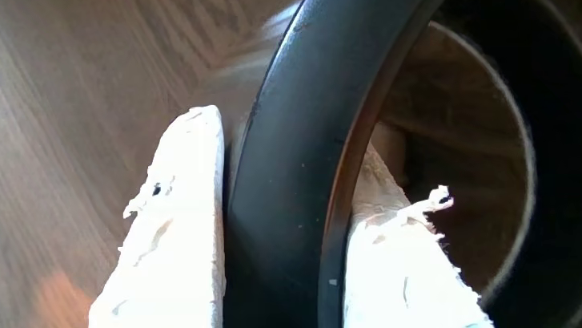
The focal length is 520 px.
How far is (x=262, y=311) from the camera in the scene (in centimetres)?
9.5

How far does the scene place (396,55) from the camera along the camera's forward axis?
9.7 cm

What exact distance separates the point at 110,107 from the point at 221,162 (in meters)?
0.54

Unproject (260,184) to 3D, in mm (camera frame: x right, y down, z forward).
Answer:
(-6, 4, 95)

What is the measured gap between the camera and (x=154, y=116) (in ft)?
1.97

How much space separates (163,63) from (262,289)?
1.801 feet

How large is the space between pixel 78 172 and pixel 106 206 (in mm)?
53

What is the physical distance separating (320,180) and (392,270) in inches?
0.77

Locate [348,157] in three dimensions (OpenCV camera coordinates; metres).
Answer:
(0.010, -0.001, 0.094)

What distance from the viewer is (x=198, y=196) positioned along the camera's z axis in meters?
0.09

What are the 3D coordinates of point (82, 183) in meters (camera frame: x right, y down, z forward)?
(-0.251, 0.023, 0.591)

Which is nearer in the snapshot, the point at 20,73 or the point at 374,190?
the point at 374,190

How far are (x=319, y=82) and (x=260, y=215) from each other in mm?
26

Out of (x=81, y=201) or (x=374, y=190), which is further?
(x=81, y=201)

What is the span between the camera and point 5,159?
23.03 inches

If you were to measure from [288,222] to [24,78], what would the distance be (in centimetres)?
60.2

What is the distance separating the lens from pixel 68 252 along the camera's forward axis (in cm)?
58.7

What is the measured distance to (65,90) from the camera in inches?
23.34

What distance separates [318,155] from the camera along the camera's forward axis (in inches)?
3.69

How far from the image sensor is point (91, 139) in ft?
1.95

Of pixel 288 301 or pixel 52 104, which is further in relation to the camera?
pixel 52 104
